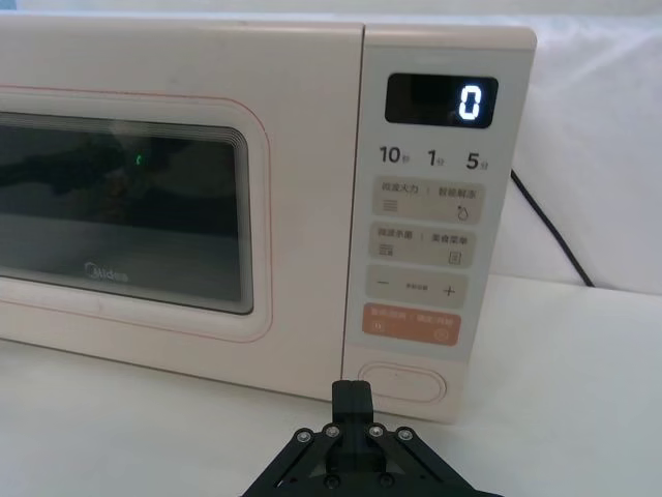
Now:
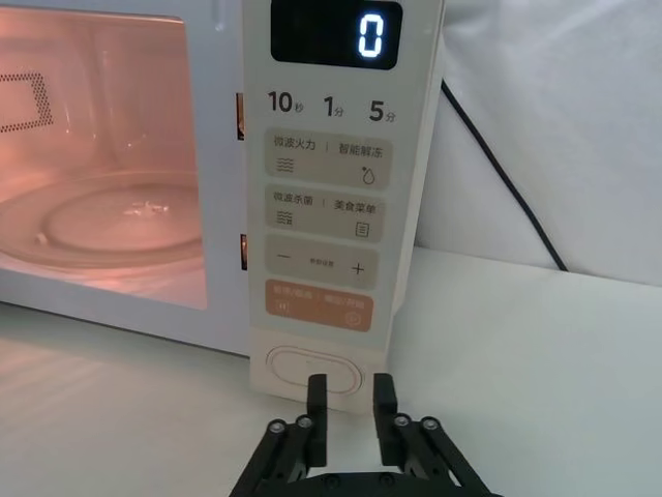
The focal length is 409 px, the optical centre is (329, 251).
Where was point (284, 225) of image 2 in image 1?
[386, 256]
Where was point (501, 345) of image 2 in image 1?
[548, 357]
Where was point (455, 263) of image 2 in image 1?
[490, 283]
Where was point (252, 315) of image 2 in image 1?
[349, 335]
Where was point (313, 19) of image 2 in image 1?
[423, 90]
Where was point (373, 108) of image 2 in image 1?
[470, 158]
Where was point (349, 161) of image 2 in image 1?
[446, 201]
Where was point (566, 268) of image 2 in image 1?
[592, 284]
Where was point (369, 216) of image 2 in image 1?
[462, 247]
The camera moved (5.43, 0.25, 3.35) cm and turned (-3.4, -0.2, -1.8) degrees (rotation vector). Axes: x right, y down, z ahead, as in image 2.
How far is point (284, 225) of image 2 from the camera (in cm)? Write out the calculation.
In image 1: (386, 256)
Lens distortion: small
Corrected for the turn = (386, 256) rotated by (3.4, 0.2, 1.8) degrees = (388, 234)
Parallax in x = 388 - 284 = 104 px
Pixels from centre = 388 - 329 = 59 px
Depth = (focal length * move right - pixels from centre * move ahead) / parallax = (409 * 5.43 - 59 * 3.35) / 104 = (2220.87 - 197.65) / 104 = 2023.22 / 104 = 19.5 cm
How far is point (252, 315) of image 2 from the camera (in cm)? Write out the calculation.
In image 1: (349, 335)
Lens distortion: small
Corrected for the turn = (349, 335) rotated by (3.4, 0.2, 1.8) degrees = (348, 311)
Parallax in x = 348 - 252 = 96 px
Pixels from centre = 348 - 329 = 19 px
Depth = (focal length * move right - pixels from centre * move ahead) / parallax = (409 * 5.43 - 19 * 3.35) / 96 = (2220.87 - 63.65) / 96 = 2157.22 / 96 = 22.5 cm
